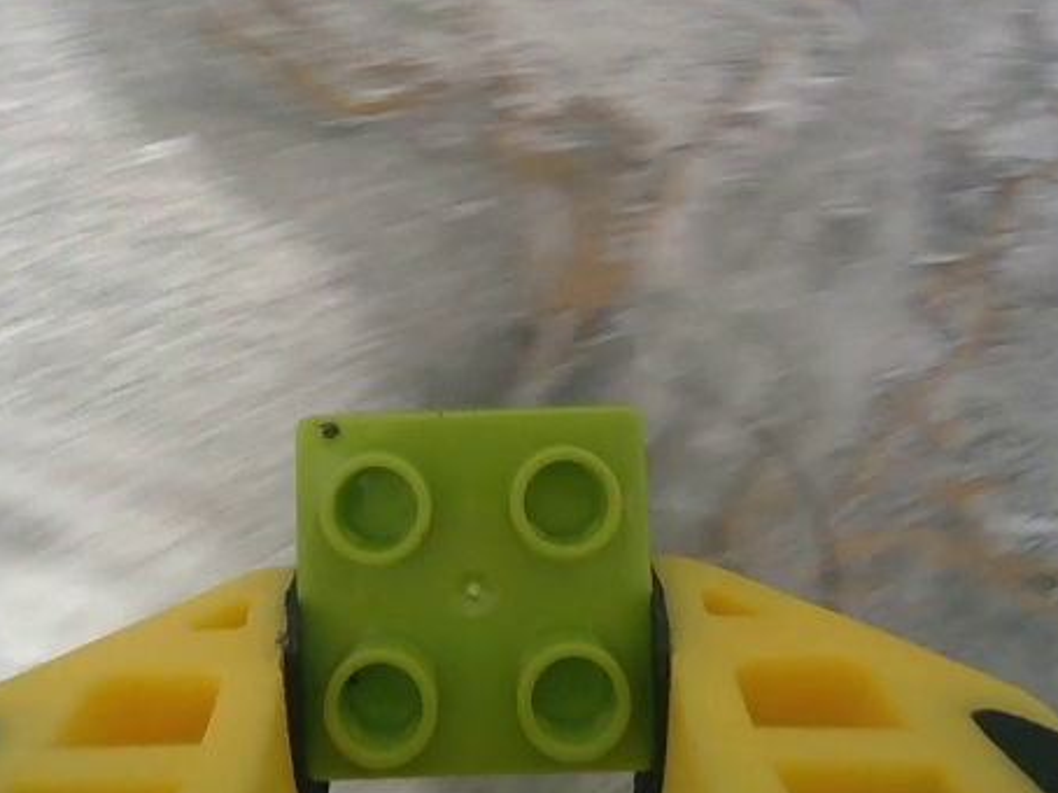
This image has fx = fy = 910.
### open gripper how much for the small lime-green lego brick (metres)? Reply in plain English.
Something like 0.031 meters.

